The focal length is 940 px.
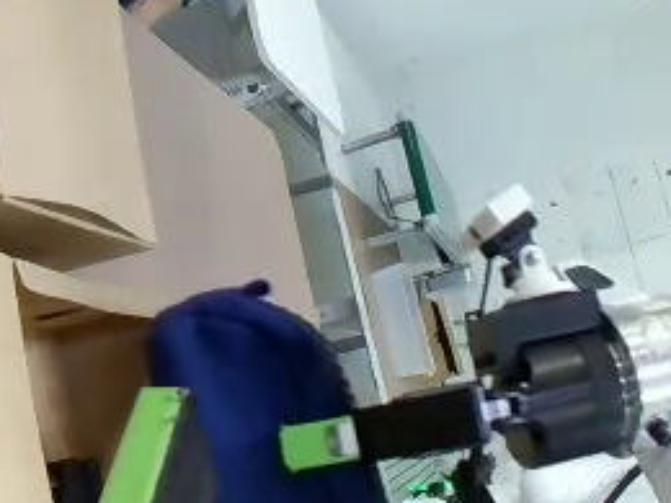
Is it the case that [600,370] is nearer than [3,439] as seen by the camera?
No

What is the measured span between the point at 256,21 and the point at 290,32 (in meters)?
0.247

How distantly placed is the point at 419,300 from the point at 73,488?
7.021 ft

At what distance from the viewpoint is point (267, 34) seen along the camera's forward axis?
1.481 meters

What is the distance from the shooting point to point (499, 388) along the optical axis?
0.457 m

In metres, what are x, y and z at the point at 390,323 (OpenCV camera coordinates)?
(0.139, 0.185, 2.381)

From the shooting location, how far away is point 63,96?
488mm

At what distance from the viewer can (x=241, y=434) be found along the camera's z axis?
44.3 centimetres

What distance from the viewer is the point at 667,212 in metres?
3.286

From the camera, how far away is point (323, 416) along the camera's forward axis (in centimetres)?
46.3

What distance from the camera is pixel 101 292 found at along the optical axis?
0.506 m

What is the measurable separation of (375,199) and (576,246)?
109.1cm

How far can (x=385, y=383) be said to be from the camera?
2.225 metres

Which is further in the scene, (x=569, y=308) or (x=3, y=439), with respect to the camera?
(x=569, y=308)

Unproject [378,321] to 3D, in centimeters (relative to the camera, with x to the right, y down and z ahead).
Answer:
(10.3, 17.2, 229.9)

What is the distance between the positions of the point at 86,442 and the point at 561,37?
330.6cm

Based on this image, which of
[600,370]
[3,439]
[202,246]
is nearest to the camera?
[3,439]

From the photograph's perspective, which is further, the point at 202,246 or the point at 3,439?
the point at 202,246

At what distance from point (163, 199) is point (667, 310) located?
1.619ft

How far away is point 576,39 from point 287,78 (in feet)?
7.494

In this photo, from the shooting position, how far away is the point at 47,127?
46.2 cm

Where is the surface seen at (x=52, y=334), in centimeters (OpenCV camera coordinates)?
(-17.9, 5.4, 57.6)

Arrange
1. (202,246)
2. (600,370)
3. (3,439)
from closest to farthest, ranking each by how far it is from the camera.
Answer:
(3,439) → (600,370) → (202,246)
